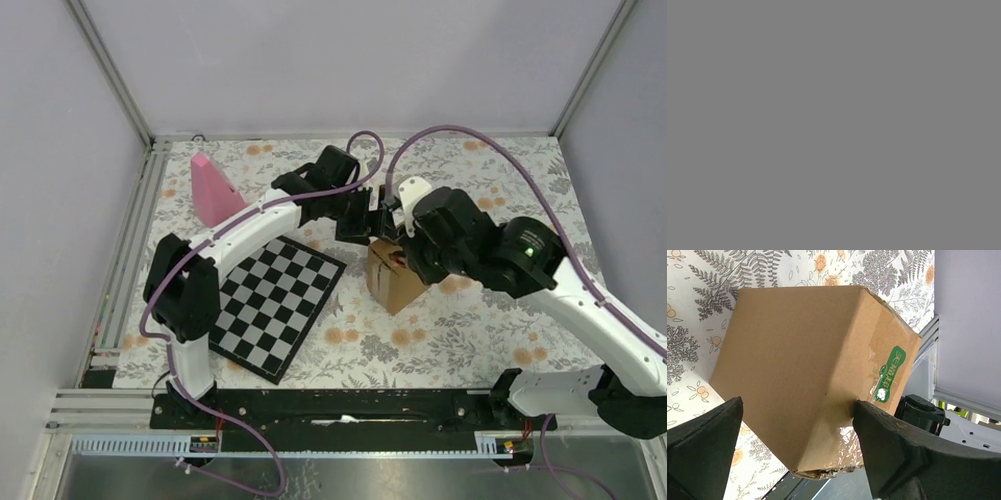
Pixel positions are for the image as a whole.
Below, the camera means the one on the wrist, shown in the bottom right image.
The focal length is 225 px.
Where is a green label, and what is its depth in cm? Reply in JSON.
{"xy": [890, 372], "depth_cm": 16.5}
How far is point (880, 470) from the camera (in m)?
0.103
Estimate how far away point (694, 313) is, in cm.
23.5
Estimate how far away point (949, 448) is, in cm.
7.0
